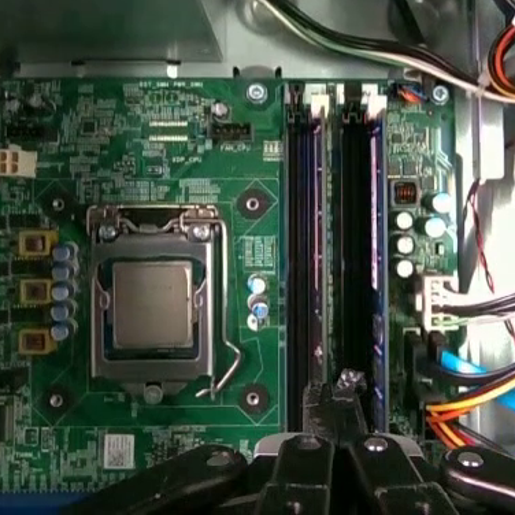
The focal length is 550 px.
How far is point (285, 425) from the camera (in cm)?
20.9
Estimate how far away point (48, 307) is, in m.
0.207
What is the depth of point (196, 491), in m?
0.088
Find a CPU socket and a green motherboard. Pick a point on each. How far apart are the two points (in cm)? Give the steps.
CPU socket: pixel (158, 267), depth ≈ 20.4 cm
Green motherboard: pixel (30, 207), depth ≈ 20.9 cm
Offset across the image ≈ 5.6 cm
Depth offset = 20.9 - 20.4 = 0.5 cm
Total distance = √(offset across the image² + depth offset²) = √(5.6² + 0.5²) = 5.6 cm
